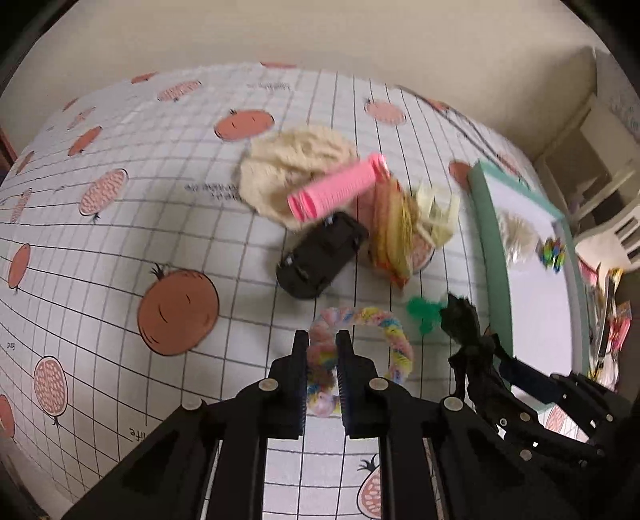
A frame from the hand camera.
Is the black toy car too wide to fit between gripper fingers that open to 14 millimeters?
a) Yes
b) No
a

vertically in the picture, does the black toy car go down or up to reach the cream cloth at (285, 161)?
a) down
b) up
b

